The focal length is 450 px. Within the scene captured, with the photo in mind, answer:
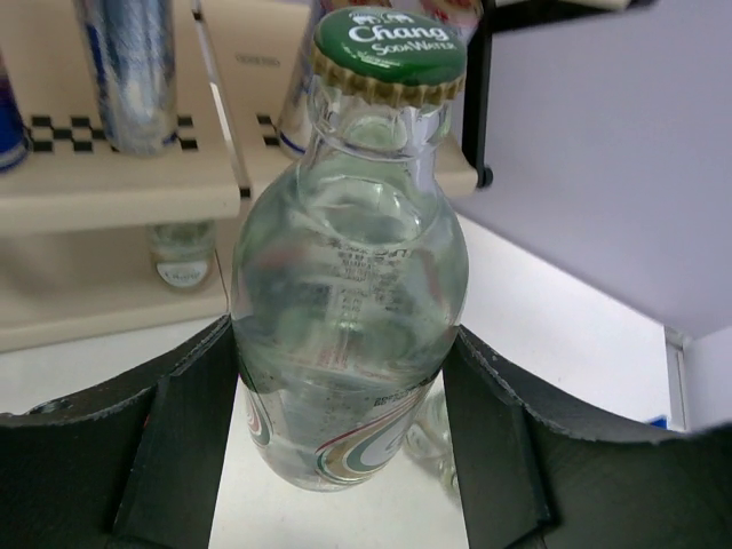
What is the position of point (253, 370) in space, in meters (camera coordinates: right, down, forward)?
(-0.029, 0.024, 0.117)

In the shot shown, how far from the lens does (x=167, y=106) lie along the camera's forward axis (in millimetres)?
307

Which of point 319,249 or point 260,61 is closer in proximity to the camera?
point 319,249

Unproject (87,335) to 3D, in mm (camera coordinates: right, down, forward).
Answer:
(-291, 61, 466)

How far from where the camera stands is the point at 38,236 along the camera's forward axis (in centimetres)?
47.1

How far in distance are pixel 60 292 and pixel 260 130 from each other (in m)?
0.272

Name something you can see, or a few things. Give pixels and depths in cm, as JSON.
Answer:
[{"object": "white table", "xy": [538, 297], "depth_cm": 72.7}, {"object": "green crown cap", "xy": [389, 52], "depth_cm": 7.5}]

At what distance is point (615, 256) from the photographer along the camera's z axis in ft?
2.382

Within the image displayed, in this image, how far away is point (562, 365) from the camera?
67.7 centimetres

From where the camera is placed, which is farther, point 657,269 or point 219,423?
point 657,269

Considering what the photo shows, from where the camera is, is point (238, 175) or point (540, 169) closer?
point (238, 175)

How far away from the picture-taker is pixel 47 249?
0.467 metres

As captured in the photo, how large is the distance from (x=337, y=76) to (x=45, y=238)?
0.518 m

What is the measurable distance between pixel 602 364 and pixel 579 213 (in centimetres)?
24.3

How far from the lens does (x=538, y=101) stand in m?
0.571

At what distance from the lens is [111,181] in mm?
309

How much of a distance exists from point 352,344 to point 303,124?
294mm

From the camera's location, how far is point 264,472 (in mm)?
467
